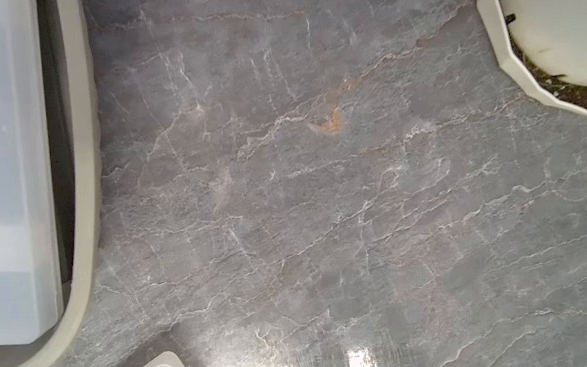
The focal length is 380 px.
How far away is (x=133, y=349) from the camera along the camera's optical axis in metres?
0.229

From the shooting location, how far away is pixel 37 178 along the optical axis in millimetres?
165

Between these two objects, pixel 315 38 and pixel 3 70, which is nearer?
pixel 3 70

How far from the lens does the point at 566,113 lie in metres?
0.271

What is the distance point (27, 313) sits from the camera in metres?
0.161

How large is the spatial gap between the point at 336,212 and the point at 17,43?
188 mm

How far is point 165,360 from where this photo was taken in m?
0.222

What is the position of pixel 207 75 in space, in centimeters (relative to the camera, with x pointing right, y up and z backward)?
(-5.2, 6.0, -22.9)

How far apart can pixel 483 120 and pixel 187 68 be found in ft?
0.617

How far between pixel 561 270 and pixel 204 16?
0.281 metres

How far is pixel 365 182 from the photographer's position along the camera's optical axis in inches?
9.86

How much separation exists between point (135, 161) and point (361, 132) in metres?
0.141

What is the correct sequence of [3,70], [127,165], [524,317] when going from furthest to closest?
[524,317], [127,165], [3,70]

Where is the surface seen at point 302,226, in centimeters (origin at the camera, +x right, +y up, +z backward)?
(0.4, -2.6, -24.5)

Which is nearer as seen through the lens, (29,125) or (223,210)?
(29,125)

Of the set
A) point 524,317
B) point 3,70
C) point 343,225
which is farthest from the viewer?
point 524,317

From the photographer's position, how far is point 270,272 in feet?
0.796

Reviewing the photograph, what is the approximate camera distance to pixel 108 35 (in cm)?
21.7

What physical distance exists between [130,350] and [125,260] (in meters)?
0.057

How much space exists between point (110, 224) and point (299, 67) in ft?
0.482

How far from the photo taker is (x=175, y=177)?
0.229 metres

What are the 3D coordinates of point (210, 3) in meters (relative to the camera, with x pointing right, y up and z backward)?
(-0.050, 0.097, -0.227)

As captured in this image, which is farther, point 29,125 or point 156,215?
point 156,215
